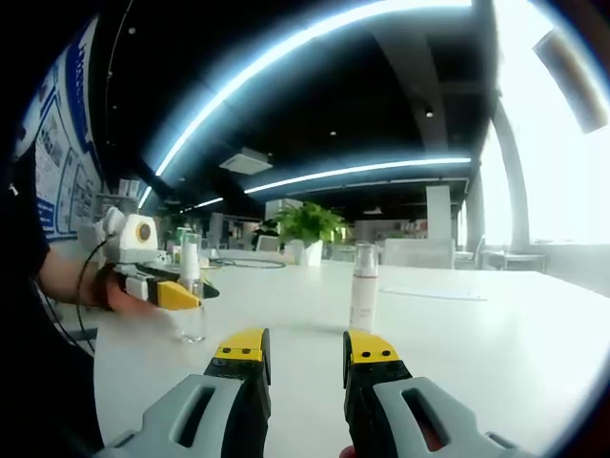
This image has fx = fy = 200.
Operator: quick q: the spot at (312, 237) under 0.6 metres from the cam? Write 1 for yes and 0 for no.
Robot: 0
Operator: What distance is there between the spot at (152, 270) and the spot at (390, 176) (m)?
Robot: About 4.67 metres, straight-line.
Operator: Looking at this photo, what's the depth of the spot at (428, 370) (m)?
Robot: Depth: 0.14 metres.
